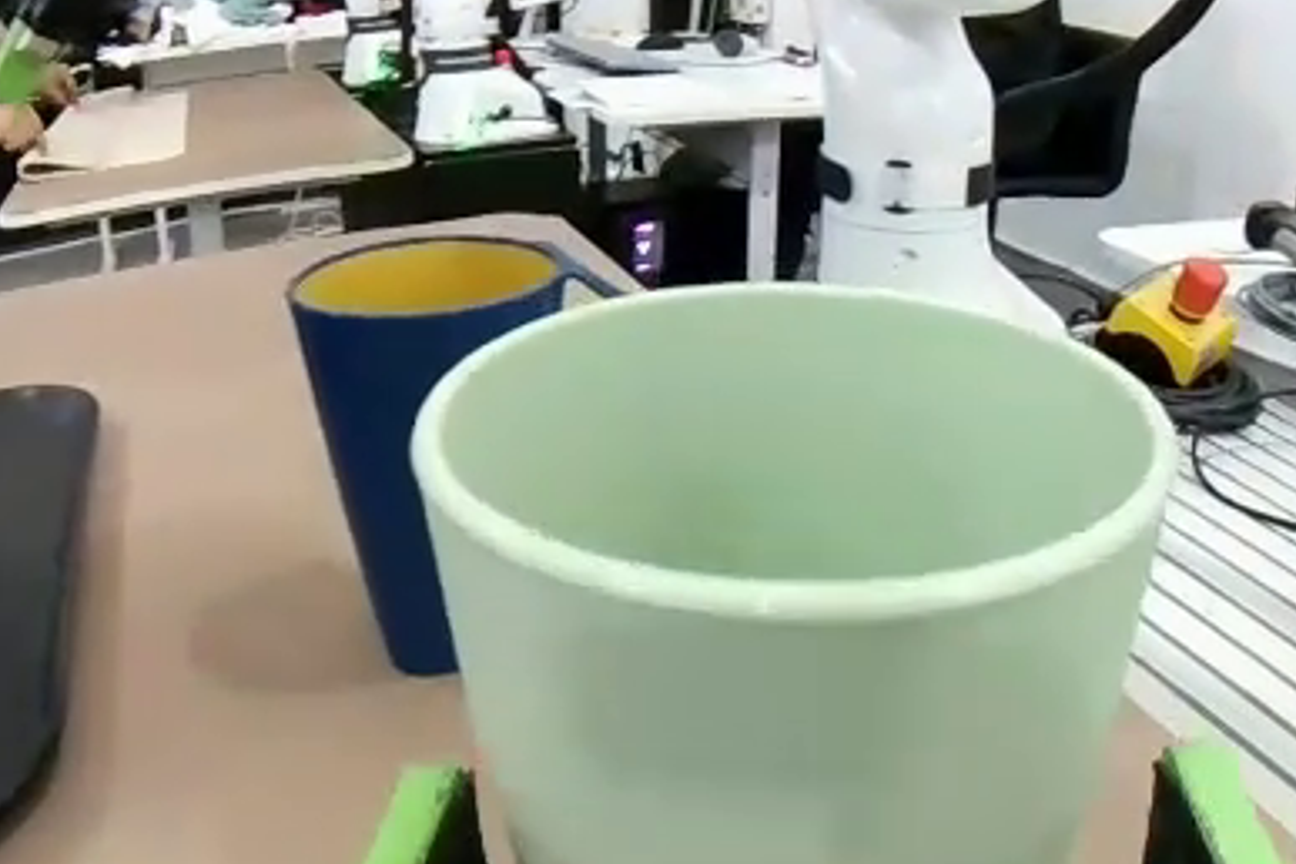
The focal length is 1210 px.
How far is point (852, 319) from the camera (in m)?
0.172
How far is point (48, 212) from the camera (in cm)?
136.7
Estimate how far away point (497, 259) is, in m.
0.353
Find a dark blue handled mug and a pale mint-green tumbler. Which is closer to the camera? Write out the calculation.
Dark blue handled mug: at (420, 326), depth ≈ 29.6 cm
Pale mint-green tumbler: at (798, 550), depth ≈ 18.5 cm
Compare the depths: 18.5 < 29.6
Closer: pale mint-green tumbler
